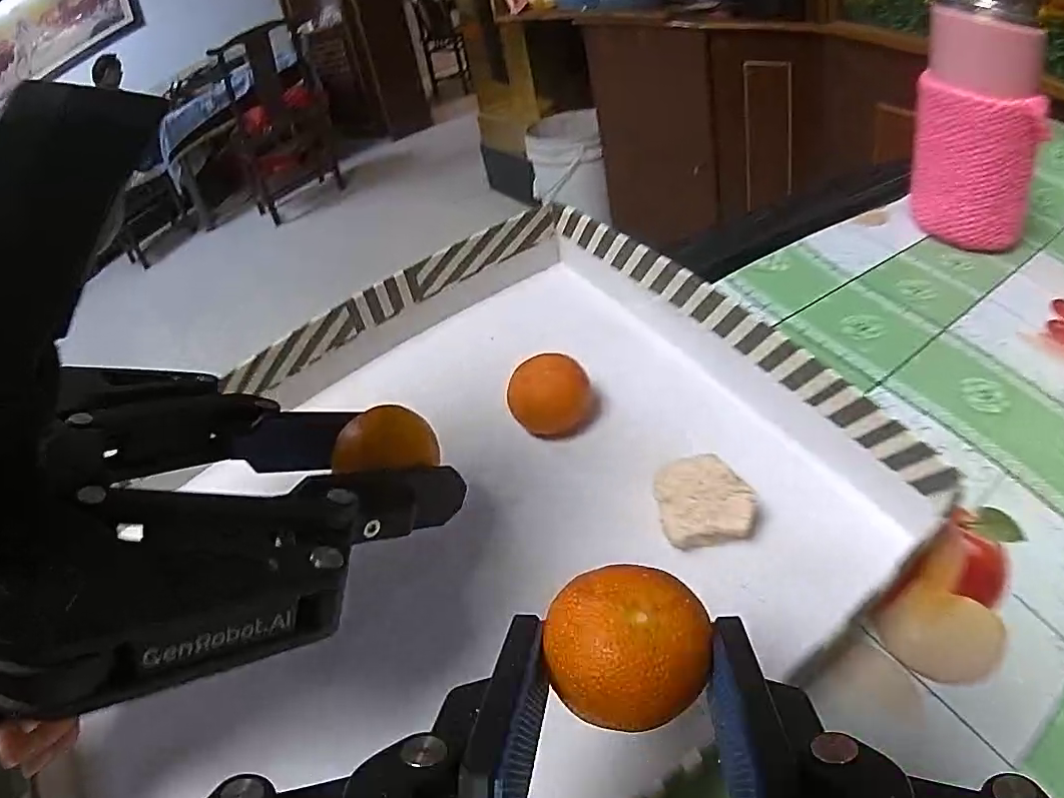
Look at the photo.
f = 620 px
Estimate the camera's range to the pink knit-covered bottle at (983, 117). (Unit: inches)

9.7in.

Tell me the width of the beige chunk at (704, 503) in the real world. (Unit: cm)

3.1cm.

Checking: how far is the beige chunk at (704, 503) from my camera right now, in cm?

19.0cm.

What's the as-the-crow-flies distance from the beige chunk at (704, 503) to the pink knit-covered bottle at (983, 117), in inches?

10.5in.

